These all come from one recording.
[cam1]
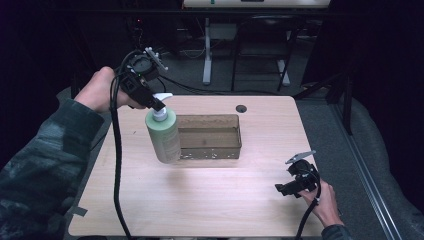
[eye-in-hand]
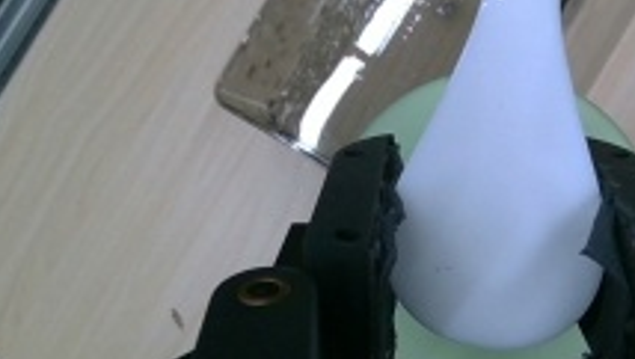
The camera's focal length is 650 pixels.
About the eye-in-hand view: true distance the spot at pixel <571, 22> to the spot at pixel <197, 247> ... 30.1 centimeters
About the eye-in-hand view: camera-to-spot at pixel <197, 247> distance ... 47.7 centimeters
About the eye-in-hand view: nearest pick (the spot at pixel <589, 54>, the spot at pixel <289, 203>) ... the spot at pixel <589, 54>
